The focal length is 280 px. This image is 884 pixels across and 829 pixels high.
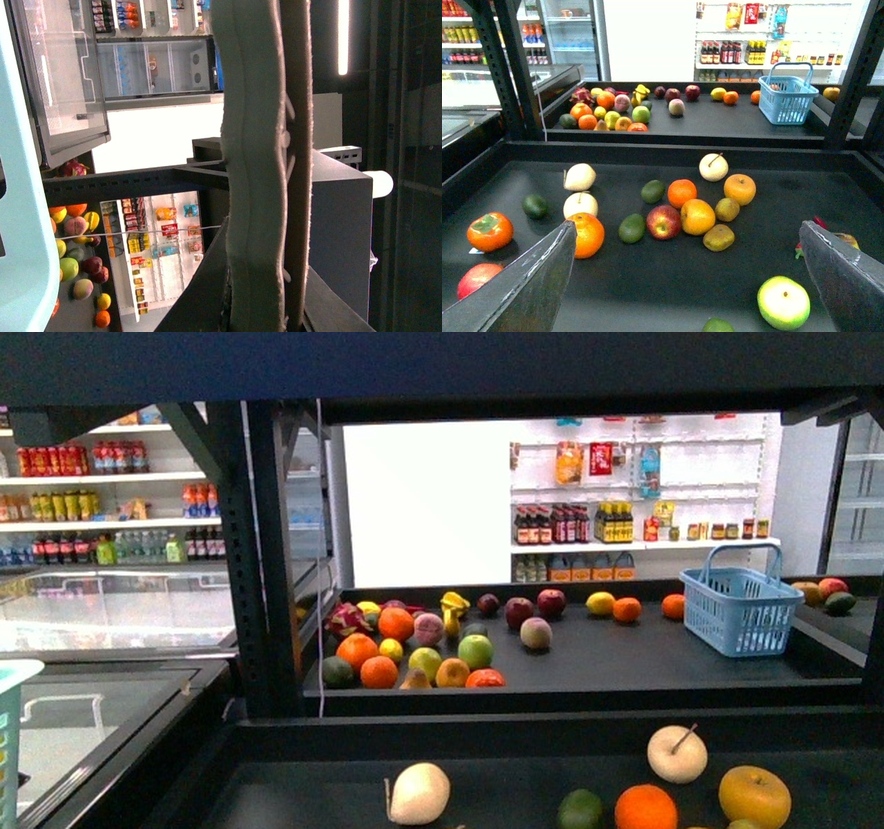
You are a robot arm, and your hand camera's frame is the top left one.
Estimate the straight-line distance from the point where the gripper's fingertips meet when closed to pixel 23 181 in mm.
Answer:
184

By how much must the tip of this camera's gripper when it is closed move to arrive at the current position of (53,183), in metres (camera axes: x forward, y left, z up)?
(0.513, 0.385, -0.010)

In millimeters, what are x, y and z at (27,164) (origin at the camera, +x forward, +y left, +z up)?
(199, 141, 3)

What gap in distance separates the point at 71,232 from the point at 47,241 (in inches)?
40.41

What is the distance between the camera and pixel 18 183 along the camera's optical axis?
20.0cm

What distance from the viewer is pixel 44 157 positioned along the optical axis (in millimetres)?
667

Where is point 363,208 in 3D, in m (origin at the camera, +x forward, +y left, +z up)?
(0.294, -0.154, -0.043)

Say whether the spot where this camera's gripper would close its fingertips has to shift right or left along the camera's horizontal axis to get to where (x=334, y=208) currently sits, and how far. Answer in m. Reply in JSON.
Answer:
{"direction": "right", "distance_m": 0.113}

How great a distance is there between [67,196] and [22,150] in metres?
0.486

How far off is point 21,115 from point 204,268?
0.200 meters

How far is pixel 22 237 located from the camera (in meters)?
0.209

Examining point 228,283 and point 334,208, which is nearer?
point 228,283

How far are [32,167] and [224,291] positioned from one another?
0.202m

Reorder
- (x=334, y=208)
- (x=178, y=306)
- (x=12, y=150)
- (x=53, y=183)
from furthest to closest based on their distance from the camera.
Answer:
(x=53, y=183)
(x=334, y=208)
(x=12, y=150)
(x=178, y=306)

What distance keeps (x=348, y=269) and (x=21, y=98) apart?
0.348m

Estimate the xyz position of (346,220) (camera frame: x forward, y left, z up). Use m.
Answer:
(0.294, -0.135, -0.055)

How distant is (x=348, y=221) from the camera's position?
29.5 centimetres

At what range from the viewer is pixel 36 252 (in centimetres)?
21.3

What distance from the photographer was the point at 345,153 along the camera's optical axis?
76.2cm

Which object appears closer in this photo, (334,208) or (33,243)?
(33,243)

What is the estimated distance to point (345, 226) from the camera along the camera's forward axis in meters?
0.295

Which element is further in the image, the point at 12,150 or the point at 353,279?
the point at 353,279

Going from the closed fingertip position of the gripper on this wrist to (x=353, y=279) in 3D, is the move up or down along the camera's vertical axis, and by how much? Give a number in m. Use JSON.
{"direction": "down", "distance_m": 0.103}

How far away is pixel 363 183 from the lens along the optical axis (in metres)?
0.290

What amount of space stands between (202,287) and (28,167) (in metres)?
0.193

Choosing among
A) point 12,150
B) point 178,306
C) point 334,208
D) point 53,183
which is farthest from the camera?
point 53,183

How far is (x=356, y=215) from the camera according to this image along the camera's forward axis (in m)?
0.295
